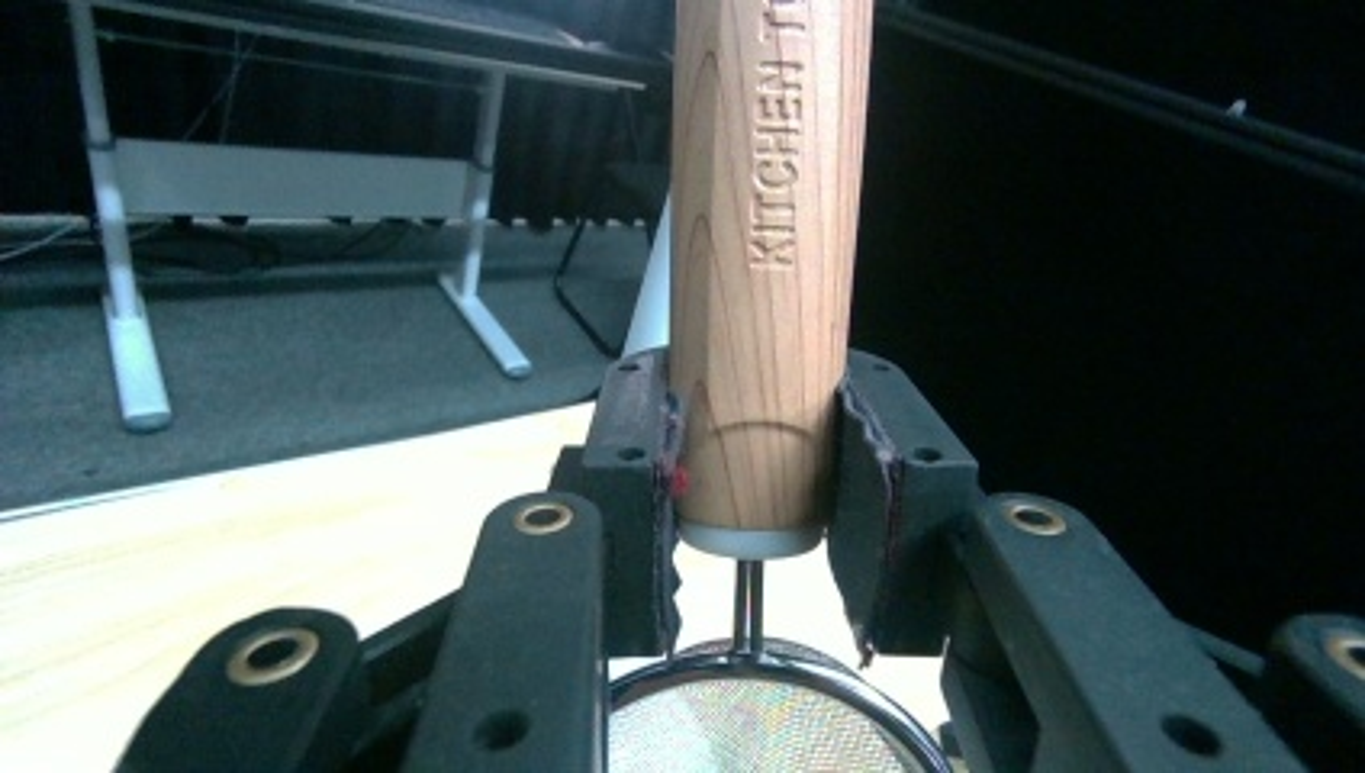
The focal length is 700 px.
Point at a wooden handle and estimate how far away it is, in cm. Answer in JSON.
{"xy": [771, 72], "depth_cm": 8.7}
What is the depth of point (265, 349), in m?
1.56
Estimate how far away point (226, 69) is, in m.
1.62
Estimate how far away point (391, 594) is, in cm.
42.1
